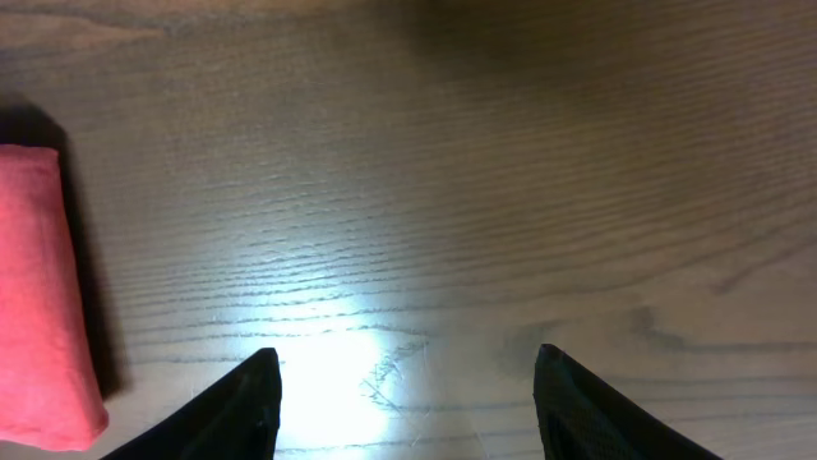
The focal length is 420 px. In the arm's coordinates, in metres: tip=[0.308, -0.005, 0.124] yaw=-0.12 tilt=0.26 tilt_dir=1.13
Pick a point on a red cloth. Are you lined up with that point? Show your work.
Red cloth: at (52, 410)
Where the gripper would land: (385, 246)
Offset right in the image ≈ -0.167 m
Offset up in the image ≈ -0.077 m
Image right, in the arm's axes = (cos(yaw), sin(yaw)) = (cos(-0.12), sin(-0.12)) = (0.993, -0.120)
Image up, in the arm's axes = (-sin(yaw), cos(yaw)) = (0.120, 0.993)
Move = offset right × image right + offset up × image up = -0.167 × (0.993, -0.120) + (-0.077) × (0.120, 0.993) = (-0.175, -0.056) m
Target = tip + move = (0.308, -0.005) + (-0.175, -0.056) = (0.133, -0.061) m
Distance to move = √((-0.175)² + (-0.056)²) = 0.184 m
Lined up (within 0.02 m)? 0.184 ≥ 0.02, so no
